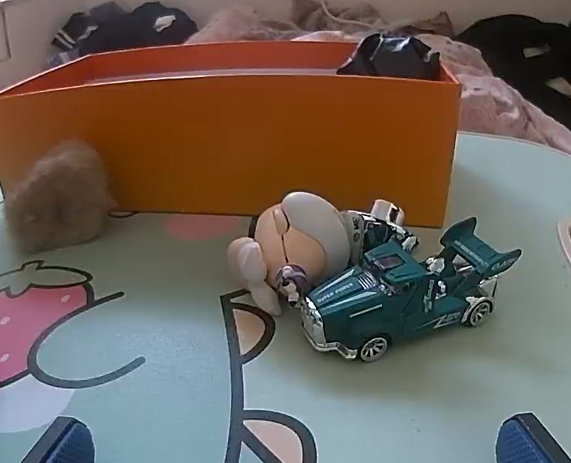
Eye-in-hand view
depth at the spot at x=89, y=17: 1349 mm
the spot at x=236, y=28 distance to camera: 1187 mm
deeper of the spot at x=279, y=12 and the spot at x=398, y=451: the spot at x=279, y=12
range the spot at x=89, y=17 to the spot at x=279, y=12: 608 mm
farther-by the spot at x=570, y=267 vs the spot at x=512, y=339: 36 mm
range to the spot at x=515, y=232: 211 mm
